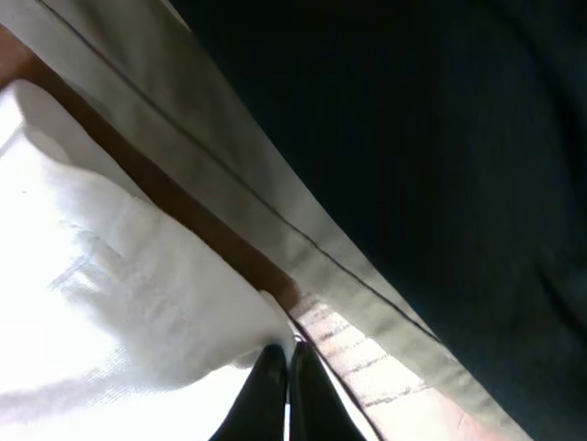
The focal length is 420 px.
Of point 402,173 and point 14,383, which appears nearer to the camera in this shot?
point 402,173

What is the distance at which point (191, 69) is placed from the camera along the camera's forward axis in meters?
0.091

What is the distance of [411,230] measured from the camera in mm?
89

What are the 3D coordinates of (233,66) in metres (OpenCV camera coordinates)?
(-0.011, -0.029, 0.080)

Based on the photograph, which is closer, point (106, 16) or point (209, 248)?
point (106, 16)

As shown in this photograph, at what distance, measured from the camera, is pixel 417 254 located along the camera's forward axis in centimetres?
9.0

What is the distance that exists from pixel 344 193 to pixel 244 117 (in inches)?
1.15

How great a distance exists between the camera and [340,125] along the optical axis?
8.3 cm

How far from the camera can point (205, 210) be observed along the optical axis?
0.108 m

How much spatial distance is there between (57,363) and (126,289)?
0.038 meters

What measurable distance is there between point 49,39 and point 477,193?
0.098 meters

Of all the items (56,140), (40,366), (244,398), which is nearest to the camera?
(244,398)

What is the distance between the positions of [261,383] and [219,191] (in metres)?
0.048

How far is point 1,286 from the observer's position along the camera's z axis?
110 millimetres

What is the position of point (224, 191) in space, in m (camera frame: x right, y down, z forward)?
(-0.017, -0.007, 0.103)

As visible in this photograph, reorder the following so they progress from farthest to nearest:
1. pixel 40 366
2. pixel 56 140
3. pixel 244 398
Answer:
1. pixel 40 366
2. pixel 56 140
3. pixel 244 398

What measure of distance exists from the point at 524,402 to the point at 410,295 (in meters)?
0.038

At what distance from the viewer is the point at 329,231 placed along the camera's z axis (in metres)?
0.104

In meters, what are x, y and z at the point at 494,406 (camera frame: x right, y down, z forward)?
(0.059, 0.055, 0.124)

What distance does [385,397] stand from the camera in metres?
0.134

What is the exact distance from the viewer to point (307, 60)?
7.9 cm

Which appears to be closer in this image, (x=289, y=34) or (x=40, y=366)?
(x=289, y=34)

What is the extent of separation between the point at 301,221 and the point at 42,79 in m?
0.069
